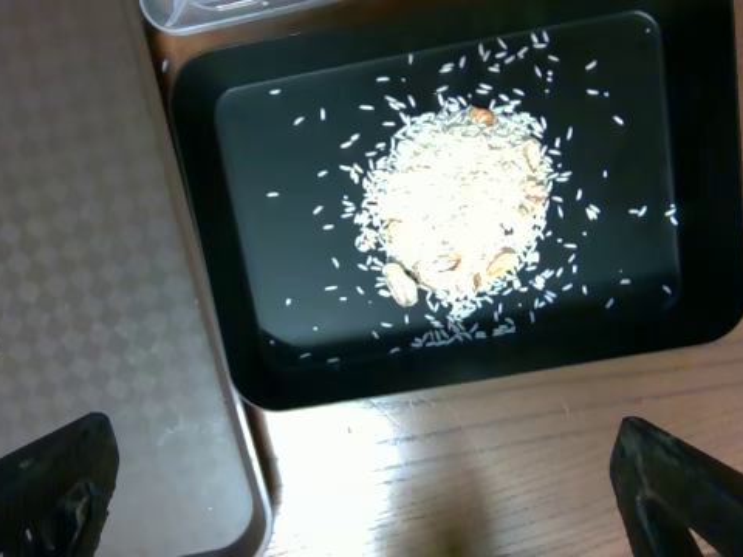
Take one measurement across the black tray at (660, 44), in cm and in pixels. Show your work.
Real size ~ 27.8 cm
Edge pixels: (202, 238), (738, 148)
Apparent size = sqrt((738 - 202)**2 + (238 - 148)**2) = 544 px
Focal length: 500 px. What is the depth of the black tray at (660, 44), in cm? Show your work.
Distance = focal length * real size / apparent size = 500 * 27.8 / 544 = 25.6 cm
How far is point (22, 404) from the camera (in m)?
0.312
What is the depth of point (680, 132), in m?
0.272
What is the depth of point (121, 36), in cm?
27.6
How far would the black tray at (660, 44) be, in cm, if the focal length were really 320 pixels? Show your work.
Distance = focal length * real size / apparent size = 320 * 27.8 / 544 = 16.4 cm
